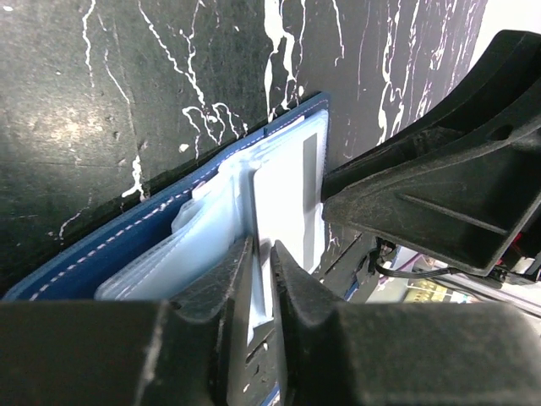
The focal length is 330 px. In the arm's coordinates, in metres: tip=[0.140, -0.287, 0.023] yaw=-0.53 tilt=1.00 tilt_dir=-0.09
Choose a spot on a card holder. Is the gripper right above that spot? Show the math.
Card holder: pixel (138, 240)
Spot straight below the gripper: (260, 247)
Offset right in the picture ≈ -0.053 m
Offset up in the picture ≈ 0.031 m
Picture right, in the arm's axes = (cos(yaw), sin(yaw)) = (cos(-0.53), sin(-0.53)) = (0.863, -0.506)
Picture up, in the arm's axes = (-sin(yaw), cos(yaw)) = (0.506, 0.863)
Move = offset right × picture right + offset up × picture up = -0.053 × (0.863, -0.506) + 0.031 × (0.506, 0.863) = (-0.030, 0.054) m
New position = tip + move = (0.140, -0.287) + (-0.030, 0.054) = (0.110, -0.233) m
Length of the move = √((-0.030)² + 0.054²) = 0.062 m
Lined up (within 0.02 m)? 0.062 ≥ 0.02, so no
